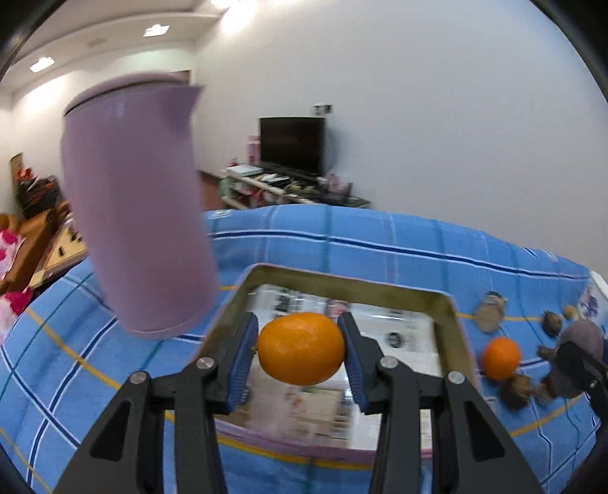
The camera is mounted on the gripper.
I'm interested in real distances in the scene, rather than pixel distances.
How far is it from point (174, 184) over to point (345, 260)? Round it. Tell me briefly.
The estimated distance from point (345, 260) to point (174, 184) is 0.2 m.
Which is farther away in this picture, point (415, 374) or point (174, 184)? Use a full sentence.
Out of point (415, 374) and point (174, 184), the one further from the camera is point (174, 184).
nearer the camera? point (213, 174) or point (366, 111)
Use a full sentence.
For point (213, 174) versus point (366, 111), closer to the camera is point (366, 111).
I want to know how far point (199, 130) is from the camera. Round it. Tell me briefly.
Point (199, 130) appears at a camera distance of 3.2 m.
From the camera's point of view, is point (286, 108) or point (345, 260) farther away? Use a full sentence.
Out of point (345, 260) and point (286, 108), the one further from the camera is point (286, 108).
